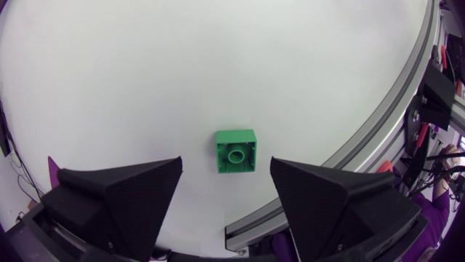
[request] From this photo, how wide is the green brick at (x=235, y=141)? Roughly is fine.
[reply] 3 cm.
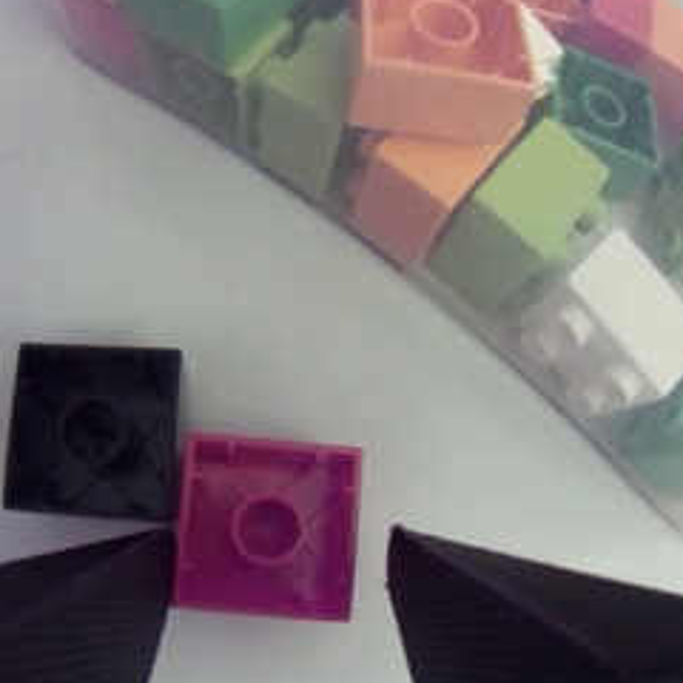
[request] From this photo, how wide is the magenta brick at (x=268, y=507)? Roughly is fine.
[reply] 3 cm.
